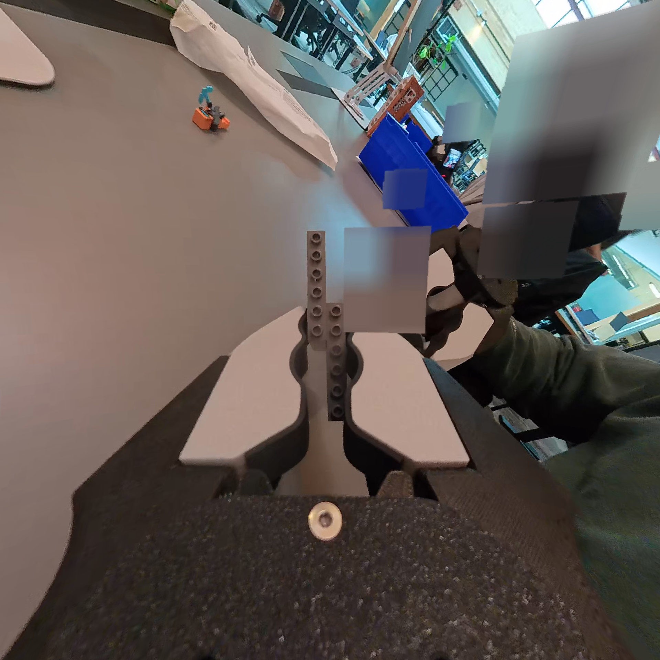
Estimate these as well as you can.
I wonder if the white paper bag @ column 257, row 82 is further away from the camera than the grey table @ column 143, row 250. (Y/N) Y
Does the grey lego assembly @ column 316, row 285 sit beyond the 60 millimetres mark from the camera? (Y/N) Y
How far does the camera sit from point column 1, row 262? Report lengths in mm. around 126 millimetres
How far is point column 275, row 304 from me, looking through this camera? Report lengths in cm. around 22.8 centimetres
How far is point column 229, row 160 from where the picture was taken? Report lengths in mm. around 285 millimetres
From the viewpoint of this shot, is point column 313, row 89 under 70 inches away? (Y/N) Y
